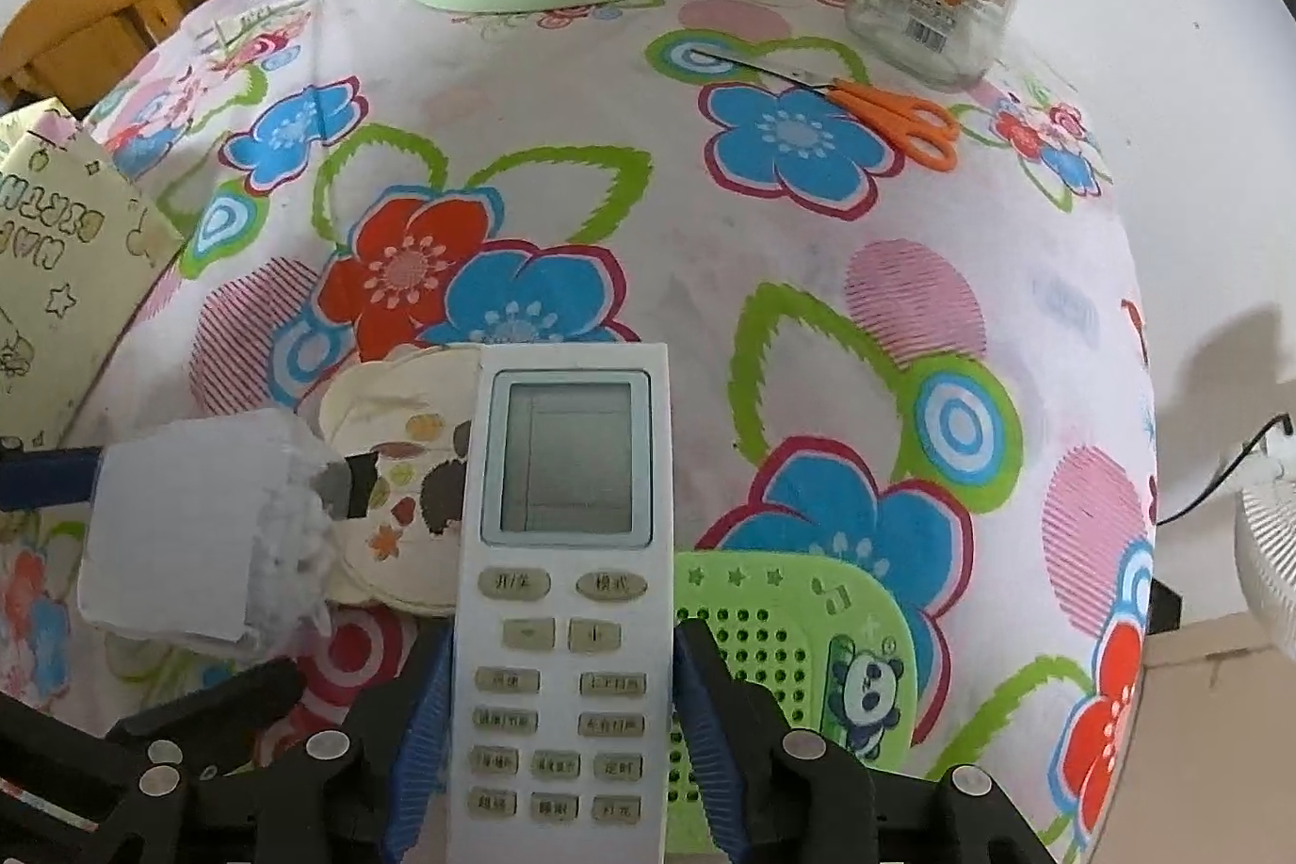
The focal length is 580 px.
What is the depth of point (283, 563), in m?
0.12
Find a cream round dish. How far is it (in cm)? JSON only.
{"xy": [389, 493], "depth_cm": 14.3}
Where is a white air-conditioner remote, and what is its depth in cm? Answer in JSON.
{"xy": [564, 595], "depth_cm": 11.2}
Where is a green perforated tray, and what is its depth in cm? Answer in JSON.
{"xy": [784, 654], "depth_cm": 12.5}
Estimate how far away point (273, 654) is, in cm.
12.0
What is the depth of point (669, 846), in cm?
11.2
